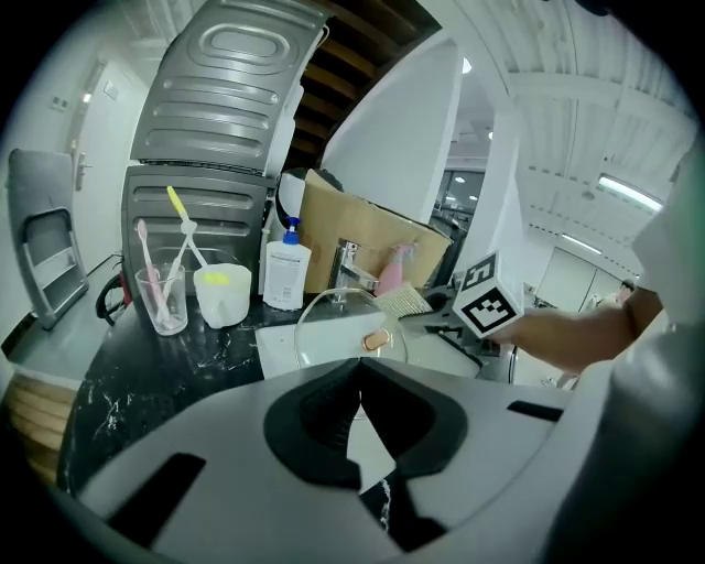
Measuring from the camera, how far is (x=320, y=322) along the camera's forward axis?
1.235 ft

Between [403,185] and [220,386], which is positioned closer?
[220,386]

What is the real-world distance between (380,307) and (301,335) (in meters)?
0.175

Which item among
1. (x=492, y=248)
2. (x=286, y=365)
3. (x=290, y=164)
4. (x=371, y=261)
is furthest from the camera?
(x=290, y=164)

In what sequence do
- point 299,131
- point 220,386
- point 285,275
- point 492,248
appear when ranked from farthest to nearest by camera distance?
point 299,131 → point 492,248 → point 285,275 → point 220,386

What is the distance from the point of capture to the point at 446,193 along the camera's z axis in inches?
204.61

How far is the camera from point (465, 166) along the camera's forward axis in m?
4.151

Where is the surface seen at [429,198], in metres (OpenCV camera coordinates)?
(0.443, -0.469, 0.898)

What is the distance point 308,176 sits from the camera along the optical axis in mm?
721

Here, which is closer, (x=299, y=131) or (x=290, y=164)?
(x=299, y=131)

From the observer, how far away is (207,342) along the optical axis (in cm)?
20.5

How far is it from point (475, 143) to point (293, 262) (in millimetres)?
6287

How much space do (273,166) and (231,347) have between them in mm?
600

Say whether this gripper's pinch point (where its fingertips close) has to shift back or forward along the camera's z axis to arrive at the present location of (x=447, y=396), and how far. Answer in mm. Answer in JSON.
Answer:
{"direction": "back", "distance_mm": 58}

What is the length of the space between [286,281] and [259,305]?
0.299 feet

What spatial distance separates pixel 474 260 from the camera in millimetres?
1376

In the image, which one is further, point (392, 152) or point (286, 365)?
point (392, 152)

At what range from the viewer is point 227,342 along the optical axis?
0.732ft

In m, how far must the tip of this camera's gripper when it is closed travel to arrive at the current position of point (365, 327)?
0.319

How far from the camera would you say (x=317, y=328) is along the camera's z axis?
0.360m

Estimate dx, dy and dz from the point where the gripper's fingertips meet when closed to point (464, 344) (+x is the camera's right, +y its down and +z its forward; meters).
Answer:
(0.159, 0.050, 0.108)

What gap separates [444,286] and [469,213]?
6017 millimetres

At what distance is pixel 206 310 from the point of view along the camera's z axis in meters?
0.223

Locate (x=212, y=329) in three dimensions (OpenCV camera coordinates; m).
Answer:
(-0.250, 0.093, 0.230)

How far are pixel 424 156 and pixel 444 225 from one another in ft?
1.911

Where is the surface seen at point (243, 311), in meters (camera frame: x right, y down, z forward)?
(-0.210, 0.065, 0.277)

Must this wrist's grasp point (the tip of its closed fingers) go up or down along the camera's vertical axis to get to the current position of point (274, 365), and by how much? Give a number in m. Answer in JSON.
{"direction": "down", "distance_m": 0.103}
